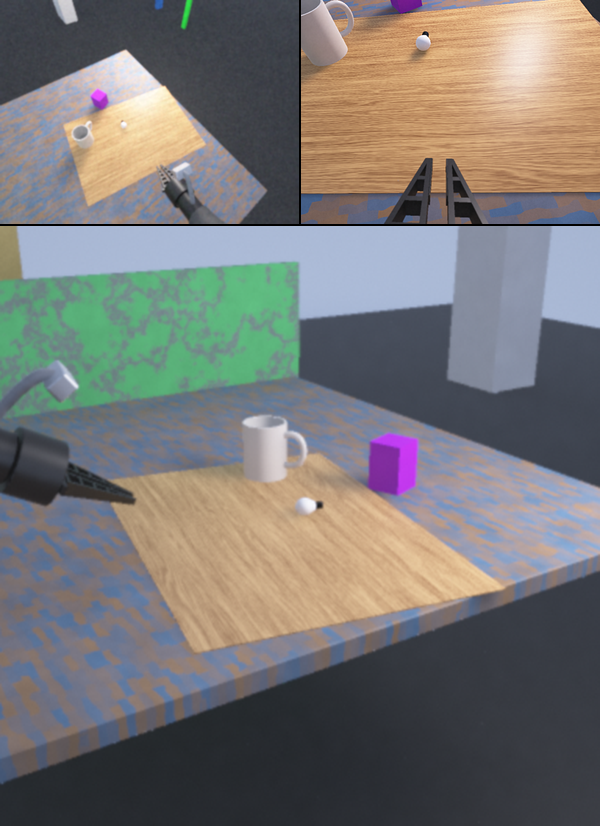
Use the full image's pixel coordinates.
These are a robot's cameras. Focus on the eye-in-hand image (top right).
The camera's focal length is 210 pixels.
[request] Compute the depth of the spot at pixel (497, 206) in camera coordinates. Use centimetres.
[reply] 21.0 centimetres
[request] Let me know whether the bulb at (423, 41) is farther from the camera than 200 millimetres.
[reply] yep
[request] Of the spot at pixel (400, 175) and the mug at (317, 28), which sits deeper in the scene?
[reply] the mug at (317, 28)
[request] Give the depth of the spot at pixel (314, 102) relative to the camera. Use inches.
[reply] 12.2 inches
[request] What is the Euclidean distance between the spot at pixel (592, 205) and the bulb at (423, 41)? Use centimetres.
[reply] 30.5 centimetres
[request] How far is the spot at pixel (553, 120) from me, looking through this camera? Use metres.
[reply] 0.265 metres
